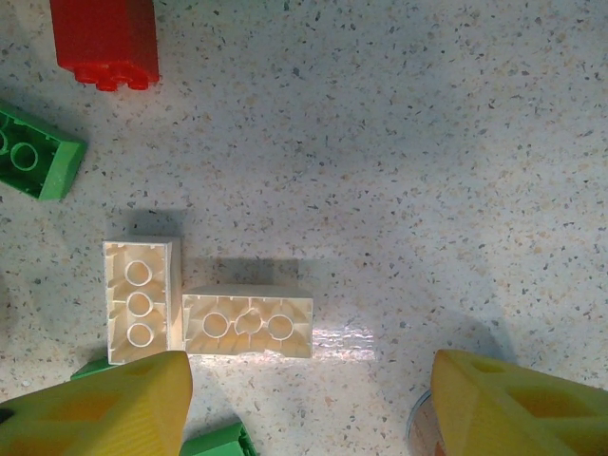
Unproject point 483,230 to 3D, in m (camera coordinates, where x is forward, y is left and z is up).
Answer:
(0.195, -0.094, 0.001)

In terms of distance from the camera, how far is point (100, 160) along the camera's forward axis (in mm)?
195

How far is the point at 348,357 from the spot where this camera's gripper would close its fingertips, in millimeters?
122

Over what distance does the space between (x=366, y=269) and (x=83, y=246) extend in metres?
0.155

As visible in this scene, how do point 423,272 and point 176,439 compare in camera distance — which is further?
point 423,272

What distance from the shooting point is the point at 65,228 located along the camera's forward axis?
20.1 cm

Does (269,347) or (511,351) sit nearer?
(269,347)

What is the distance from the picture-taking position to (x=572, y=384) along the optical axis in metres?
0.071

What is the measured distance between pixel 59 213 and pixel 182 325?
9.2 cm

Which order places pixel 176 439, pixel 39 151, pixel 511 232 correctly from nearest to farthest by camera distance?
pixel 176 439
pixel 39 151
pixel 511 232

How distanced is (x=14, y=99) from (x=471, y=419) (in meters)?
0.243

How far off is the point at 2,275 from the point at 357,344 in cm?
20.2

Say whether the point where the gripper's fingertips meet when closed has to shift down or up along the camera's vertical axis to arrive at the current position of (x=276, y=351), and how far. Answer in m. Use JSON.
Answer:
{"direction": "down", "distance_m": 0.024}

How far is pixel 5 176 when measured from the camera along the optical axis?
17.7 centimetres

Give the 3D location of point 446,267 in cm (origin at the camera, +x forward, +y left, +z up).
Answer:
(19.8, -7.5, -1.9)

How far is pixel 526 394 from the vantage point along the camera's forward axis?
0.229 ft

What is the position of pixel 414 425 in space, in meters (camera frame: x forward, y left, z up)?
(0.204, -0.060, -0.107)

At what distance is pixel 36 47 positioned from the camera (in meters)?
0.187

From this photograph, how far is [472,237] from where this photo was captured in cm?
19.6

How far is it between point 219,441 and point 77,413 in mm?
158

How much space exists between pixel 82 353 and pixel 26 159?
0.363ft

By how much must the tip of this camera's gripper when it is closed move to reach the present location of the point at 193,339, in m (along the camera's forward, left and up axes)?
(0.092, 0.057, -0.019)

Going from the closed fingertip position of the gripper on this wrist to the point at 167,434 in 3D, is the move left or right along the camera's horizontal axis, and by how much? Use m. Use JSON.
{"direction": "left", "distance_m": 0.031}

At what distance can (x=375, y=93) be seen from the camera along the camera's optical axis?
0.611 feet

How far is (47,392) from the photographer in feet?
0.226

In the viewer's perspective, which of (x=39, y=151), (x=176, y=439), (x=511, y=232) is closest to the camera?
(x=176, y=439)

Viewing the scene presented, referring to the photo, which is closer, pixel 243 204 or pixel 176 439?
pixel 176 439
